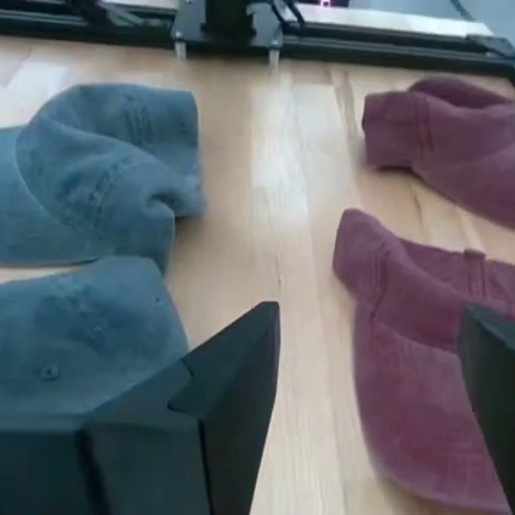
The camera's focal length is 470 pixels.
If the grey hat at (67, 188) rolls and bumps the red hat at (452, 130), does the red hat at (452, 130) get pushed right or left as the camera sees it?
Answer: Right.
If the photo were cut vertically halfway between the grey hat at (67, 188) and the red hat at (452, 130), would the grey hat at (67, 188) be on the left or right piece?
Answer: Left.
